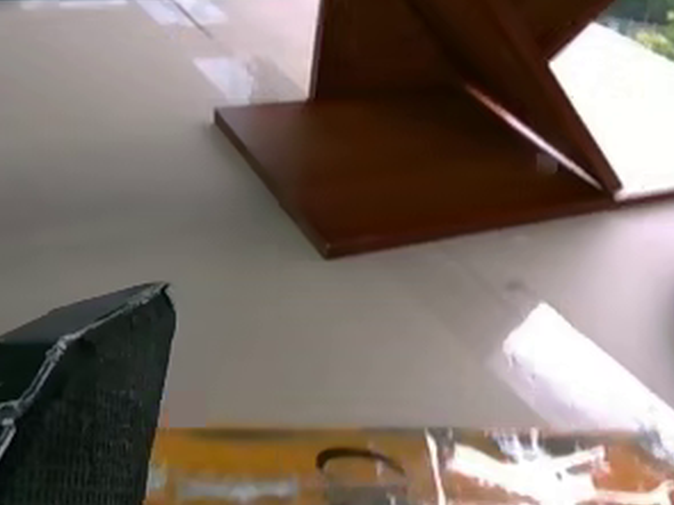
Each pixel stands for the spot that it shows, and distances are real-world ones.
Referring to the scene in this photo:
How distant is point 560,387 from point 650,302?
9.7 cm

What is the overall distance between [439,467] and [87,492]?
216 mm

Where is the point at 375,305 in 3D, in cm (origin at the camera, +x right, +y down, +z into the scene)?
(1.7, 2.2, 38.5)

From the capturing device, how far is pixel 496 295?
0.403m

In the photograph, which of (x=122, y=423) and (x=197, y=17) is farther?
(x=197, y=17)

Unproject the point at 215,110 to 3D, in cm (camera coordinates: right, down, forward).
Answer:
(-6.9, -8.2, 52.0)

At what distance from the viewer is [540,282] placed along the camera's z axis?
0.421 m

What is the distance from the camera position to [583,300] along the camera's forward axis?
411 mm

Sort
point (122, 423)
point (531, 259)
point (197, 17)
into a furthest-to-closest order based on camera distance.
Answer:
point (197, 17) > point (531, 259) > point (122, 423)

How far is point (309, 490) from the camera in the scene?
272mm

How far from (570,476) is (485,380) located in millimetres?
65

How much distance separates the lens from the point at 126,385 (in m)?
0.093

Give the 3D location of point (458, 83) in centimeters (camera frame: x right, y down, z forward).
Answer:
(8.4, -11.7, 61.2)

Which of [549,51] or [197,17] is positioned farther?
[197,17]

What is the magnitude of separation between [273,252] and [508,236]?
0.413 feet

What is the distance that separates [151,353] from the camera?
0.329 ft

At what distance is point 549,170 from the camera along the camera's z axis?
519 millimetres

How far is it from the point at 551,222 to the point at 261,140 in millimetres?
164

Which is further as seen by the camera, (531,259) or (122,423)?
(531,259)

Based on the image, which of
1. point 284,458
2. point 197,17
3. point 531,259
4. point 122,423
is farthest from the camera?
point 197,17

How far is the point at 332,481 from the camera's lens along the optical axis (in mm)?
277

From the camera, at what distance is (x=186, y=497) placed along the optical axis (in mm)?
265

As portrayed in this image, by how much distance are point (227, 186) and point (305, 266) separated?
7.8 cm
